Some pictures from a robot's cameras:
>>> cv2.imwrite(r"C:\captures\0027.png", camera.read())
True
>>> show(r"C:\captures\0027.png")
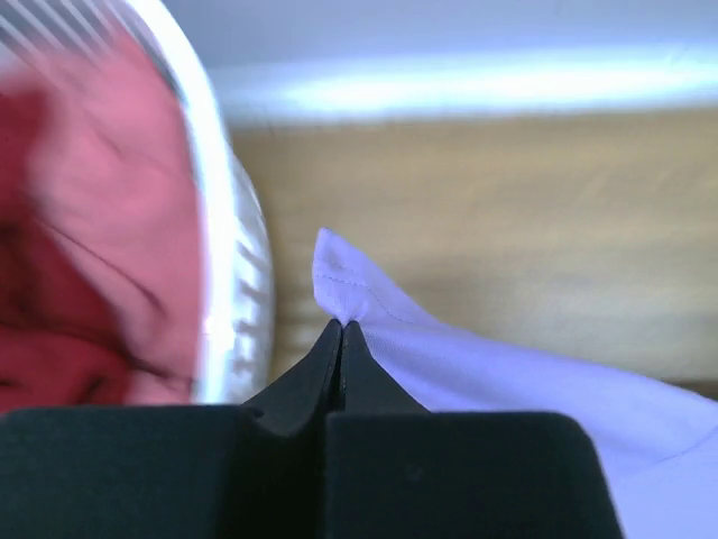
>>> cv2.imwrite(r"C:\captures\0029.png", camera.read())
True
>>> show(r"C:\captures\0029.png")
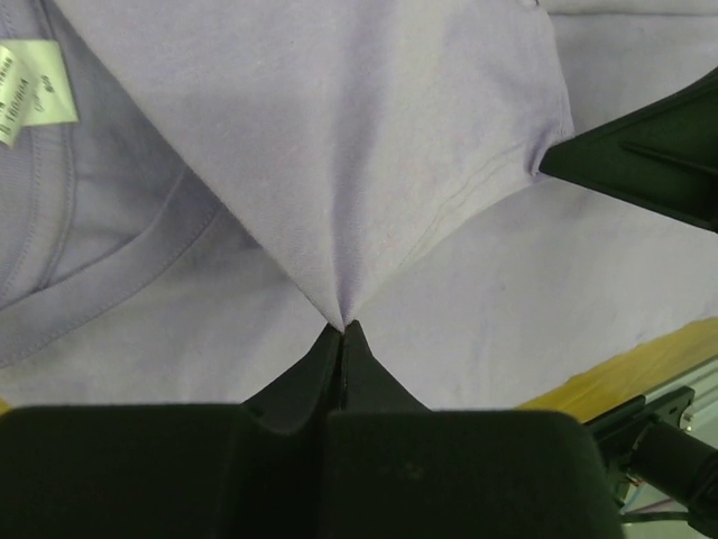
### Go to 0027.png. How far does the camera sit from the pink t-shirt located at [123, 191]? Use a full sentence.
The pink t-shirt located at [123, 191] is at a depth of 25.9 cm.

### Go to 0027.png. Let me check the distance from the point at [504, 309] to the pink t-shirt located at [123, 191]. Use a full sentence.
The vector from the point at [504, 309] to the pink t-shirt located at [123, 191] has a length of 26.7 cm.

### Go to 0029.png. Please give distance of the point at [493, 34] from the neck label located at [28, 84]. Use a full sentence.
The straight-line distance between the point at [493, 34] and the neck label located at [28, 84] is 19.7 cm.

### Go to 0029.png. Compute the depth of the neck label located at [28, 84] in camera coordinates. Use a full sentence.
The camera sees the neck label located at [28, 84] at a depth of 13.5 cm.

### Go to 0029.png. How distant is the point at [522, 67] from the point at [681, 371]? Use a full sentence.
A string stretched from the point at [681, 371] to the point at [522, 67] would measure 42.0 cm.

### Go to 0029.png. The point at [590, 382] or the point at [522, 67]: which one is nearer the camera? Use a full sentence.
Comparing how far the point at [590, 382] and the point at [522, 67] are from the camera, the nearer is the point at [522, 67].

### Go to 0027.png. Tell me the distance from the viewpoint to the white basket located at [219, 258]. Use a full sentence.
The depth of the white basket located at [219, 258] is 18.3 cm.

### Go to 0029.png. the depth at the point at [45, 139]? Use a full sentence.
The depth of the point at [45, 139] is 14.2 cm.

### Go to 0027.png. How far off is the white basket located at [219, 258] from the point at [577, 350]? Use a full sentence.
The Euclidean distance from the point at [577, 350] to the white basket located at [219, 258] measures 26.3 cm.

